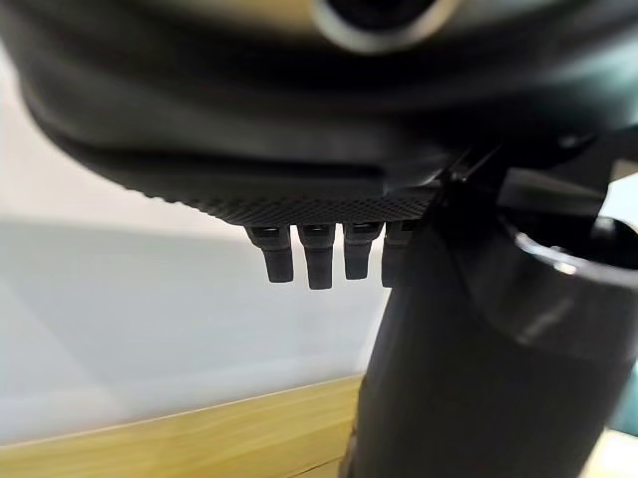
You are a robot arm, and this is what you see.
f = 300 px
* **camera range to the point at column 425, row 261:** 6.4 centimetres
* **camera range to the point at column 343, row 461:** 9.8 centimetres
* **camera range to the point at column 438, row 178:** 6.4 centimetres
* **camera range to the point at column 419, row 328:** 6.5 centimetres
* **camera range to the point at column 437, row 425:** 6.3 centimetres
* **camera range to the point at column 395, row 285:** 7.6 centimetres
